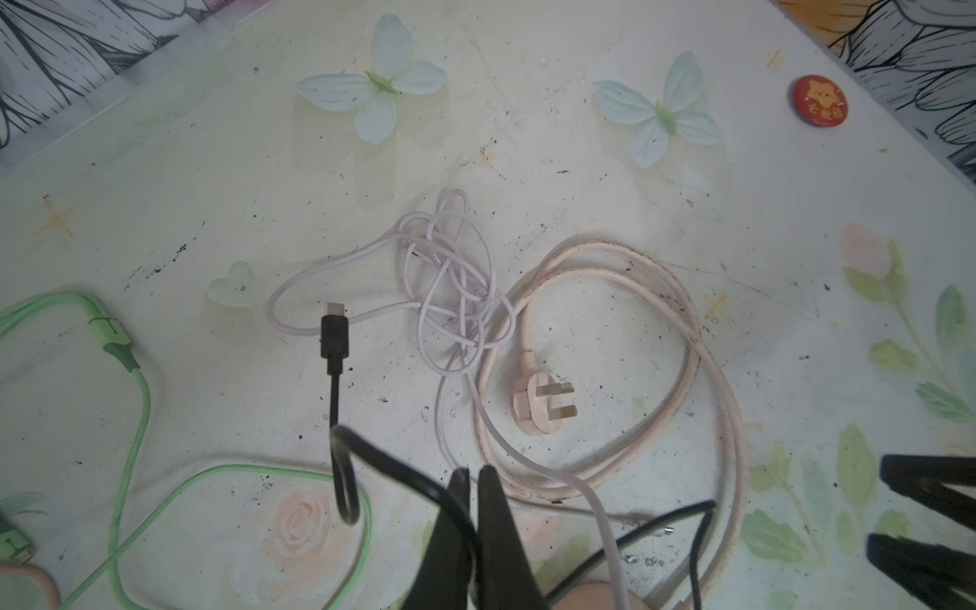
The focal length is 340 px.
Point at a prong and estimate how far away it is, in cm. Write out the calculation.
Position in the image: (557, 388)
Edges: (535, 391), (573, 387)
Size in pixels = √((573 - 535)² + (391 - 387)²) = 38 px
Real size ≈ 2.3 cm
Depth = focal length · real size / size in pixels = 340 · 2.3 / 38 = 20.6 cm
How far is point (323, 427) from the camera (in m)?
0.233
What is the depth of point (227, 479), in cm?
22.4
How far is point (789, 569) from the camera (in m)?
0.234
